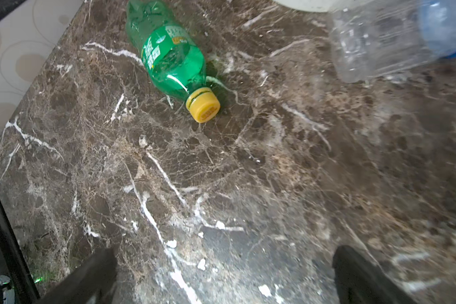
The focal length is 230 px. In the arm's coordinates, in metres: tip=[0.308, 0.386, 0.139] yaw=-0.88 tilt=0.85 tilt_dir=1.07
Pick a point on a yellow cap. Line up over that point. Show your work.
Yellow cap: pixel (203, 104)
Where the gripper would land: (275, 231)
Offset right in the picture ≈ -0.053 m
Offset up in the picture ≈ 0.106 m
Picture right, in the arm's axes = (cos(yaw), sin(yaw)) = (cos(-0.88), sin(-0.88)) = (0.637, -0.771)
Picture up, in the arm's axes = (-sin(yaw), cos(yaw)) = (0.771, 0.637)
Move = offset right · picture right + offset up · picture up = -0.053 · (0.637, -0.771) + 0.106 · (0.771, 0.637) = (0.048, 0.108) m
Goal = tip + move = (0.308, 0.386) + (0.048, 0.108) = (0.356, 0.494) m
Length of the move = √(0.048² + 0.108²) = 0.118 m
Lined up to begin with (within 0.02 m)? 0.118 ≥ 0.02, so no
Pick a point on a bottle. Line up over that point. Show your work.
Bottle: pixel (172, 57)
Where the gripper would land: (275, 231)
Offset right in the picture ≈ -0.082 m
Offset up in the picture ≈ 0.153 m
Picture right, in the arm's axes = (cos(yaw), sin(yaw)) = (cos(-0.88), sin(-0.88)) = (0.637, -0.771)
Picture up, in the arm's axes = (-sin(yaw), cos(yaw)) = (0.771, 0.637)
Move = offset right · picture right + offset up · picture up = -0.082 · (0.637, -0.771) + 0.153 · (0.771, 0.637) = (0.066, 0.161) m
Goal = tip + move = (0.308, 0.386) + (0.066, 0.161) = (0.374, 0.547) m
Length of the move = √(0.066² + 0.161²) = 0.174 m
Lined up to begin with (within 0.02 m)? 0.174 ≥ 0.02, so no
